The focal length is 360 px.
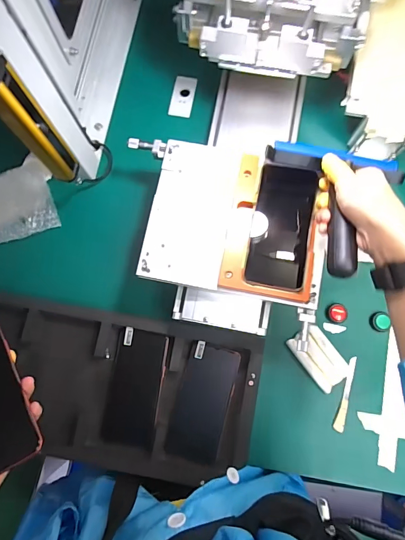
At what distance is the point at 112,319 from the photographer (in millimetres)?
555

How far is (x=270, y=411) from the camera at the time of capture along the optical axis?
0.565m

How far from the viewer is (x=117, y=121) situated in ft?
2.057

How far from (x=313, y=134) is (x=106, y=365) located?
50.9 cm

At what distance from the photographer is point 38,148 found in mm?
402

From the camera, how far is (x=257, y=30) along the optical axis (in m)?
0.420

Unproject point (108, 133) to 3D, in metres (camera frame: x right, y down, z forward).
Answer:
(-0.162, -0.236, 0.626)

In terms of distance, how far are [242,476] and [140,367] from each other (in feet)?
0.676

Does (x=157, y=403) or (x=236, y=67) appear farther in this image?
(x=157, y=403)

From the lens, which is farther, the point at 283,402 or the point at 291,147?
the point at 283,402

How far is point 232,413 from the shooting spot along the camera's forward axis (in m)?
0.529

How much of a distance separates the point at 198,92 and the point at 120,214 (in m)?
0.257

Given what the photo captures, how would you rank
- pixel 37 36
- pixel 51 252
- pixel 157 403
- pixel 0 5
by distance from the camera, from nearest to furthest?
pixel 0 5
pixel 37 36
pixel 157 403
pixel 51 252

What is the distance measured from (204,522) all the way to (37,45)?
1.856ft

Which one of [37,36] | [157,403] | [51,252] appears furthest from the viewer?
[51,252]

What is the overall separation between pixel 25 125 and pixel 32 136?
0.020 meters

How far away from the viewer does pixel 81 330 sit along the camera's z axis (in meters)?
0.562

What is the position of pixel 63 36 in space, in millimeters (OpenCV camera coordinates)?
(-190, -320, 495)

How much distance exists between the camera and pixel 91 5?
552 mm

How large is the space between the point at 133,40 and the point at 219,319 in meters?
0.525

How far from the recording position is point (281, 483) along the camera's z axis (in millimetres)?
530

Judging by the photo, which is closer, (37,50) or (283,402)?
(37,50)

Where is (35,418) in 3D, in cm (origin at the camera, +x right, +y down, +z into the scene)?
(-15.6, 13.9, 33.8)
